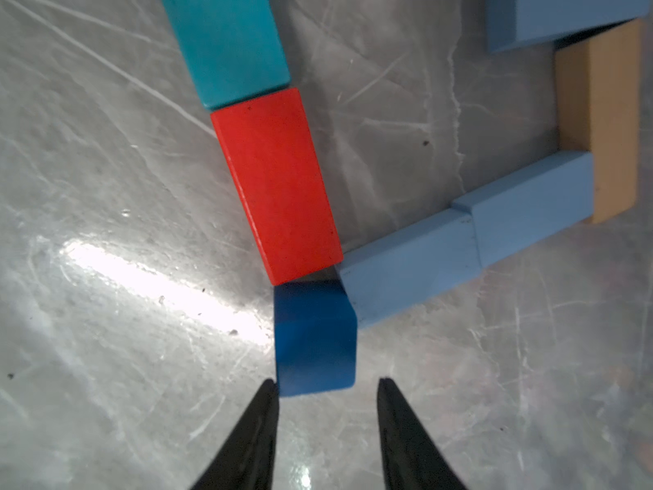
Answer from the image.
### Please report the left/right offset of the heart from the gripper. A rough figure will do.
0.02 metres left

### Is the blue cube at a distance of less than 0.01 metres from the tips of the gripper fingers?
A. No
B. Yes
A.

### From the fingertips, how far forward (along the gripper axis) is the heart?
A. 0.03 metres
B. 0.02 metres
A.

